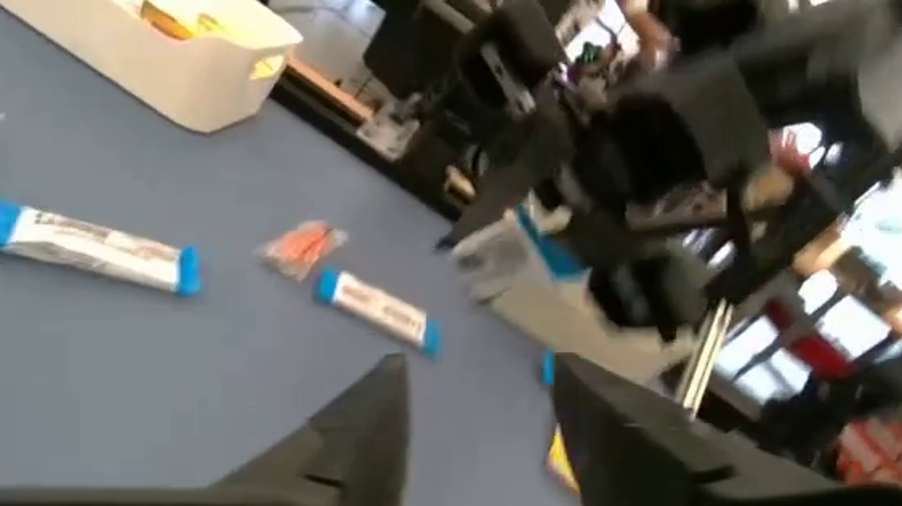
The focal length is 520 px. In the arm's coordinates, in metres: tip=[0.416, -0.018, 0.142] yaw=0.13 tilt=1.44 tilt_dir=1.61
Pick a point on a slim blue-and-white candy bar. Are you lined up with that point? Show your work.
Slim blue-and-white candy bar: at (47, 237)
Spot straight below the gripper: below the image
Offset right in the image ≈ -0.139 m
Offset up in the image ≈ 0.129 m
Image right, in the arm's axes = (cos(yaw), sin(yaw)) = (cos(0.13), sin(0.13)) = (0.992, 0.130)
Image up, in the arm's axes = (-sin(yaw), cos(yaw)) = (-0.130, 0.992)
Move = offset right * image right + offset up * image up = -0.139 * (0.992, 0.130) + 0.129 * (-0.130, 0.992) = (-0.155, 0.110) m
Target = tip + move = (0.416, -0.018) + (-0.155, 0.110) = (0.261, 0.092) m
Distance to move = sqrt((-0.155)^2 + 0.110^2) = 0.190 m
Lined up (within 0.02 m)? 0.190 >= 0.02, so no
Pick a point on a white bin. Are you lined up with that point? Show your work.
White bin: at (193, 77)
Spot straight below the gripper: below the image
Offset right in the image ≈ -0.164 m
Offset up in the image ≈ 0.311 m
Image right, in the arm's axes = (cos(yaw), sin(yaw)) = (cos(0.13), sin(0.13)) = (0.992, 0.130)
Image up, in the arm's axes = (-sin(yaw), cos(yaw)) = (-0.130, 0.992)
Move = offset right * image right + offset up * image up = -0.164 * (0.992, 0.130) + 0.311 * (-0.130, 0.992) = (-0.203, 0.287) m
Target = tip + move = (0.416, -0.018) + (-0.203, 0.287) = (0.213, 0.269) m
Distance to move = sqrt((-0.203)^2 + 0.287^2) = 0.352 m
Lined up (within 0.02 m)? 0.352 >= 0.02, so no
